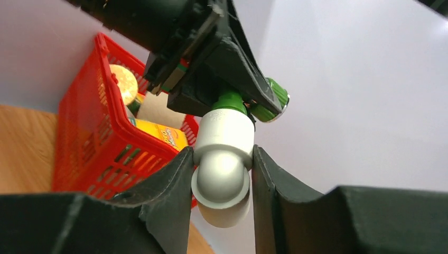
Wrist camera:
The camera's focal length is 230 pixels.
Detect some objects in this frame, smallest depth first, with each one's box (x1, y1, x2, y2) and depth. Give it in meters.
1. red plastic basket: [52, 33, 199, 199]; 0.337 m
2. yellow box: [129, 119, 188, 151]; 0.428 m
3. beige round container: [109, 65, 138, 106]; 0.560 m

